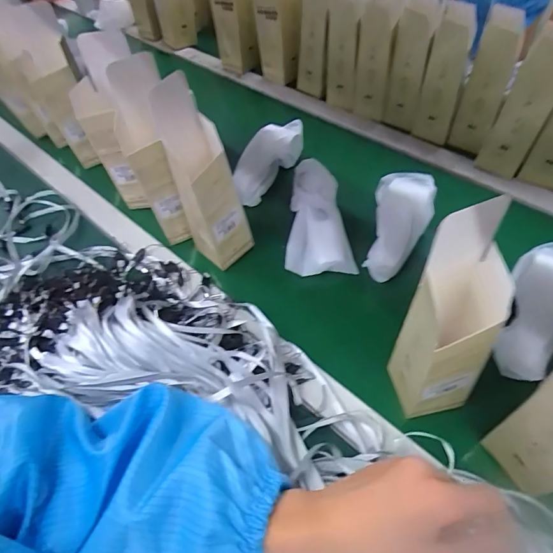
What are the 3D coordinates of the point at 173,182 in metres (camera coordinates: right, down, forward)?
(-0.138, -0.126, 0.539)

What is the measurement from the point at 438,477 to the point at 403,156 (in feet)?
1.869

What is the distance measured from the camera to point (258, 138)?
0.679 meters

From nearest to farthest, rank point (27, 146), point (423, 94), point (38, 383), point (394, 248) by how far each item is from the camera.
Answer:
point (38, 383) < point (394, 248) < point (423, 94) < point (27, 146)

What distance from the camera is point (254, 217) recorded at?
2.157ft

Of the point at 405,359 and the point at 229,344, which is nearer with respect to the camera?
the point at 405,359

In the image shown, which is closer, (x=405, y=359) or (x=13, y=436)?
(x=13, y=436)

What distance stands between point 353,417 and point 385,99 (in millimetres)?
569

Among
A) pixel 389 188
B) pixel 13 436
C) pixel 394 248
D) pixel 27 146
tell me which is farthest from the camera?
pixel 27 146

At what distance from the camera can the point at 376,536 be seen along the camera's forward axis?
261 millimetres

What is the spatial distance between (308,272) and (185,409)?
24.6 cm

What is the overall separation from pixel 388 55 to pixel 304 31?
0.711 feet

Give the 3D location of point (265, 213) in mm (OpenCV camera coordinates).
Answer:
(-17, -104, 660)

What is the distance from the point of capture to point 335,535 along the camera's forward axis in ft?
0.867

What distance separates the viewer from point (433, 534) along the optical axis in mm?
256

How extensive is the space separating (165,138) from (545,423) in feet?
1.680

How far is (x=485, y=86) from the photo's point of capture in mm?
626

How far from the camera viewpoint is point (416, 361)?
1.165ft

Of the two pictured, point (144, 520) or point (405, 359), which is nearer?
point (144, 520)

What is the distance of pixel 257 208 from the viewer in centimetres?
65.3

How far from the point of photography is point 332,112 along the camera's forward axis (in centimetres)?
81.1

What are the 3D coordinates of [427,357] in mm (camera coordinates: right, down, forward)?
(125, 66, 331)

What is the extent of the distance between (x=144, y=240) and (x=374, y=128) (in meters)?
0.467
